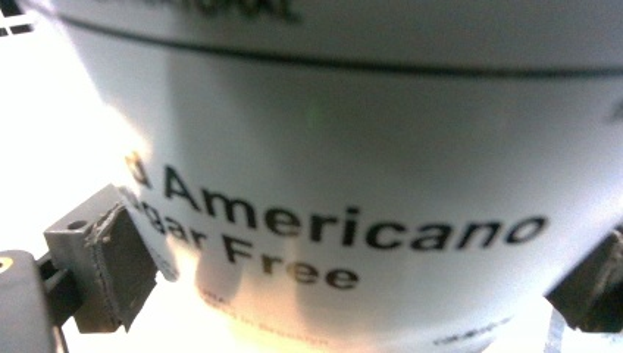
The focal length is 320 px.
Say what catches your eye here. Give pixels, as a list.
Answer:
- can (353, 147)

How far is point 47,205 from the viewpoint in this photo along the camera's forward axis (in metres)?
0.37

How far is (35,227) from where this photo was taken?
0.34 metres

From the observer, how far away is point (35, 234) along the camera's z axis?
33.6 centimetres

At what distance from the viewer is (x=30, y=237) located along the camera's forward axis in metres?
0.33
